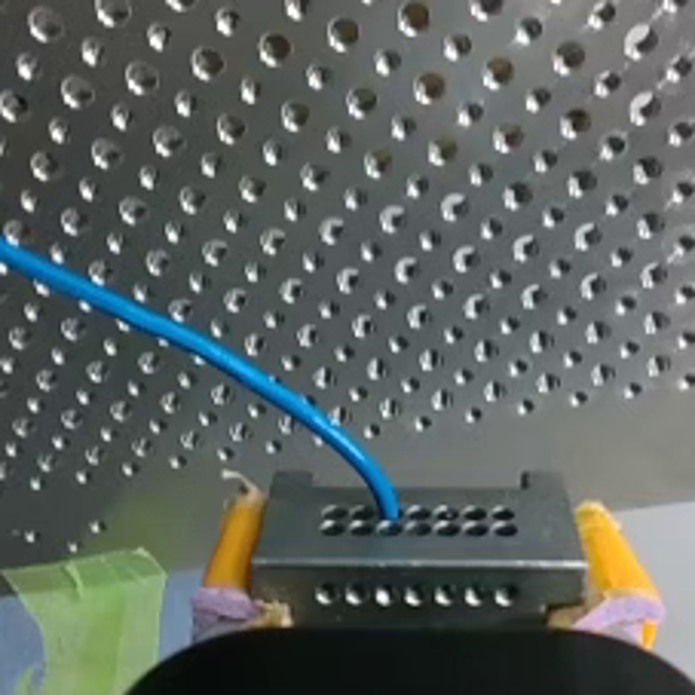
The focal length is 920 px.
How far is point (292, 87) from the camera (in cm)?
26.8
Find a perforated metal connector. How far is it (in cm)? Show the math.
Pixel: (473, 561)
Endpoints: (258, 549), (580, 549)
Apparent size = 580 − 258 = 322 px
Physical size ≈ 4.0 cm
Distance = focal length × physical size ÷ apparent size = 920 × 4.0 ÷ 322 = 11.4 cm
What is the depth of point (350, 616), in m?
0.116
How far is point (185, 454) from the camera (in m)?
0.367
